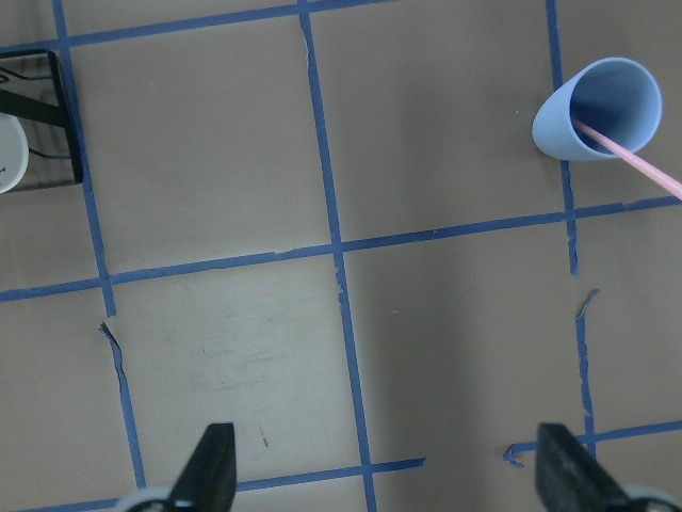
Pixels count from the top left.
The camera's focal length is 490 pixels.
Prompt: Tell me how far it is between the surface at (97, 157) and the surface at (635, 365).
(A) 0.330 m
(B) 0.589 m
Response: (B)

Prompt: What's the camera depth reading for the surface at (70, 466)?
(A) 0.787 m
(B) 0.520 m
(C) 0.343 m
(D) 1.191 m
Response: (B)

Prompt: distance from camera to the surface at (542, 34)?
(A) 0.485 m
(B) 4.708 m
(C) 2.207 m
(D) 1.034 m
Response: (A)

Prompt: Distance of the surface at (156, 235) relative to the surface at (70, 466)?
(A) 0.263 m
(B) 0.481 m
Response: (A)

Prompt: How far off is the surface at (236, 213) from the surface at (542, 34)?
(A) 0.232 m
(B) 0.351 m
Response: (B)

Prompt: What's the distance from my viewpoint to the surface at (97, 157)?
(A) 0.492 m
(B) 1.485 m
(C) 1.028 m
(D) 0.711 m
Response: (A)

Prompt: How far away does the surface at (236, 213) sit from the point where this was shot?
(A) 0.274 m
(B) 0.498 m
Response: (B)

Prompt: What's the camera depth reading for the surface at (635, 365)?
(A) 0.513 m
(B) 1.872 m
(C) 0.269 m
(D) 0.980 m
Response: (A)

